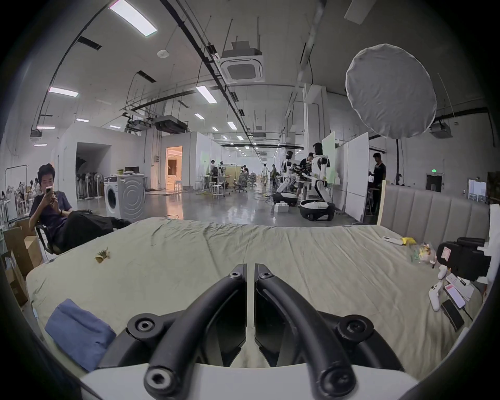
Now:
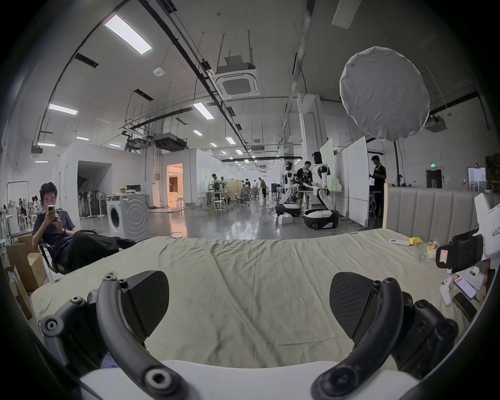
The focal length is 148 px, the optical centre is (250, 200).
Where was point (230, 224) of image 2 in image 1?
[227, 209]
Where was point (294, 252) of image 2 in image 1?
[286, 239]
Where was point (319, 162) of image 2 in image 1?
[320, 153]
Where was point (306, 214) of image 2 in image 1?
[302, 204]
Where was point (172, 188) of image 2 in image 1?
[171, 171]
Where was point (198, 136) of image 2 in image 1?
[199, 120]
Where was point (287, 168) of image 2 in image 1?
[287, 157]
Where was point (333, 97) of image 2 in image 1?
[340, 91]
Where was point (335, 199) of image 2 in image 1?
[332, 192]
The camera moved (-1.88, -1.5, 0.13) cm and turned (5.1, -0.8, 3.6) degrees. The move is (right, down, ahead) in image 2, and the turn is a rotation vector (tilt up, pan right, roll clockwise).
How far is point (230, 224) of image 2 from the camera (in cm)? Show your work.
Match in image 1: (227, 209)
Lens distortion: small
Corrected for the turn = (227, 209) rotated by (-5.1, 0.8, -3.6) degrees = (230, 224)
Disparity in x = 230 - 230 = 0 px, too small to triangulate
Depth by eye ≈ 381.1 cm
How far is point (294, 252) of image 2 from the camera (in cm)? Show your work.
Match in image 1: (286, 239)
Lens distortion: small
Corrected for the turn = (286, 239) rotated by (-5.1, 0.8, -3.6) degrees = (292, 251)
Disparity in x = 292 - 294 = -2 px, too small to triangulate
Depth by eye ≈ 78.1 cm
